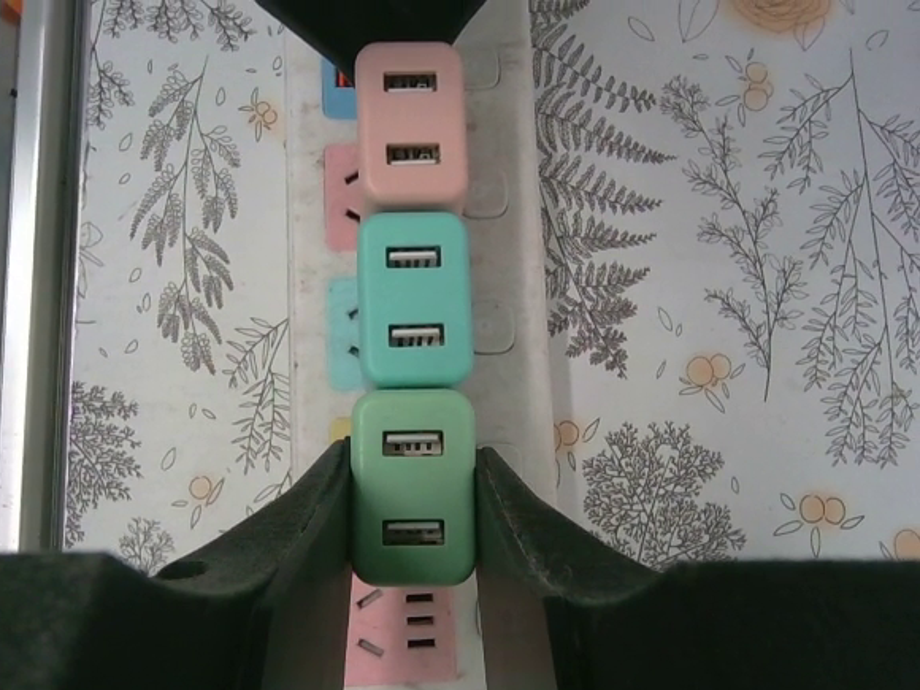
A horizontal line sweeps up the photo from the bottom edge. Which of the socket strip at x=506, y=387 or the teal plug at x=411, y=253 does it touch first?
the socket strip
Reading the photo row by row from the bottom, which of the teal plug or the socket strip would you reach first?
the socket strip
